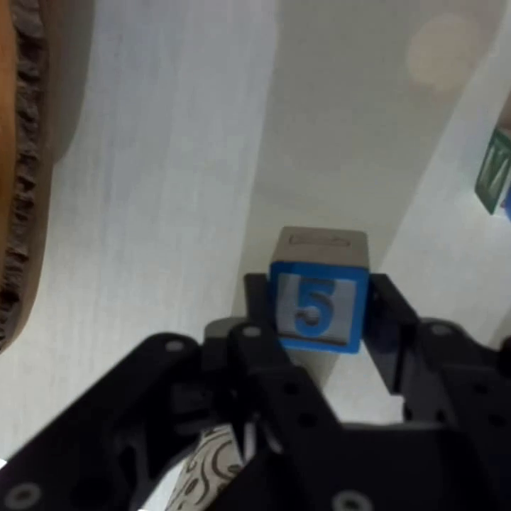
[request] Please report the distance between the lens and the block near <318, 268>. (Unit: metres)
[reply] About 0.153 m from the camera.
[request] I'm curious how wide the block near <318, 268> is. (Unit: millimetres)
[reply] 28 mm
